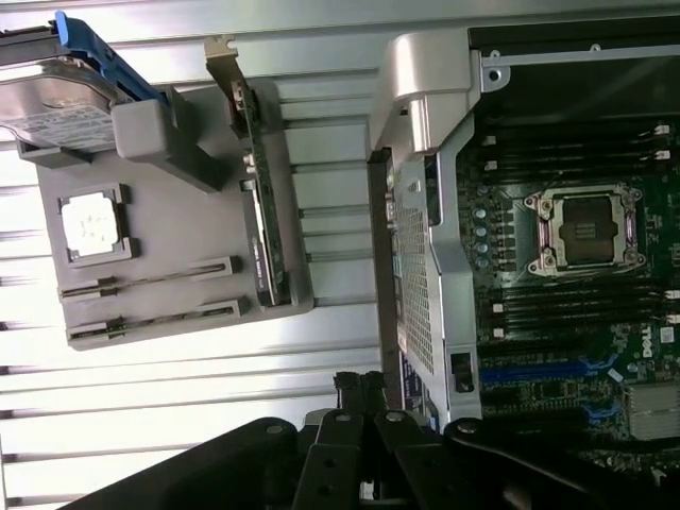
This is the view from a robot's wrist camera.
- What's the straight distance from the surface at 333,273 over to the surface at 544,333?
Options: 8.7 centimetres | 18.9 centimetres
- 18.9 centimetres
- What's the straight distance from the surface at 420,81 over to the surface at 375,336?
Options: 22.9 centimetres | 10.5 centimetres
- 22.9 centimetres
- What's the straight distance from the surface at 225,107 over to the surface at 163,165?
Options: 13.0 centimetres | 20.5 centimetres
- 13.0 centimetres
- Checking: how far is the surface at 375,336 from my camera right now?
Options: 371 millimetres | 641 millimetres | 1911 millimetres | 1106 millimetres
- 371 millimetres
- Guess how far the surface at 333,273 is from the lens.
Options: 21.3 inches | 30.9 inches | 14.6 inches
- 14.6 inches
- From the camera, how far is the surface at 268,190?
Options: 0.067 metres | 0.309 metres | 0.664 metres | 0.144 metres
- 0.309 metres
